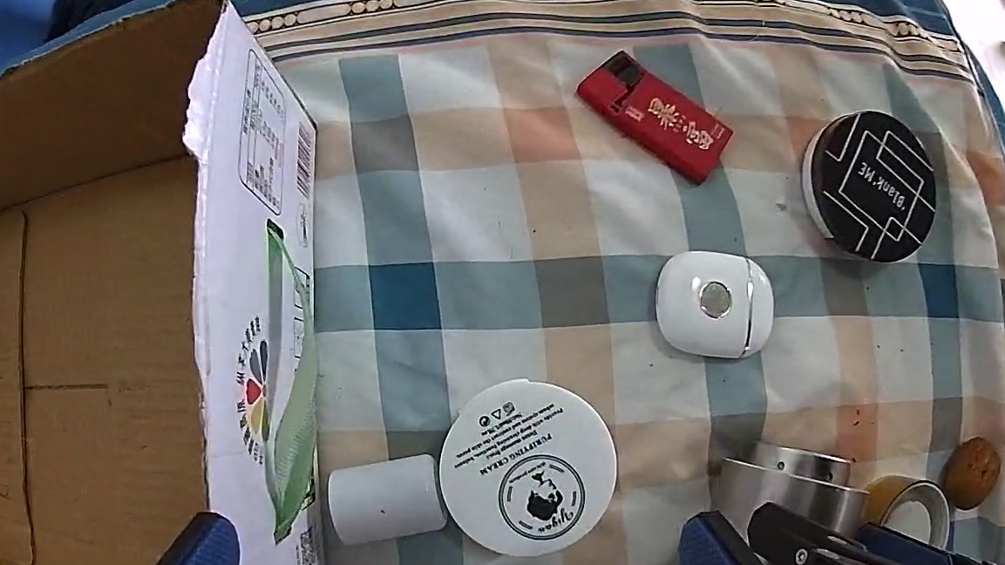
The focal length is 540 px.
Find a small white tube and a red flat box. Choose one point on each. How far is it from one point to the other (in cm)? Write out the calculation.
Small white tube: pixel (385, 498), depth ~ 20.3 cm
Red flat box: pixel (655, 116), depth ~ 21.5 cm
Difference across the image ~ 20.3 cm
Depth difference = 21.5 - 20.3 = 1.2 cm
Total distance = sqrt(difference across the image**2 + depth difference**2) = sqrt(20.3**2 + 1.2**2) = 20.3 cm
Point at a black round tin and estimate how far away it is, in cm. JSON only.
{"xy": [869, 187], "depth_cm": 18.5}
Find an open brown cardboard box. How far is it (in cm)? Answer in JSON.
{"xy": [17, 323], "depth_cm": 24.2}
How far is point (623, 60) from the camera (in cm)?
21.6
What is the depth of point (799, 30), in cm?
19.3
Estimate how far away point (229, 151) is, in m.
0.135
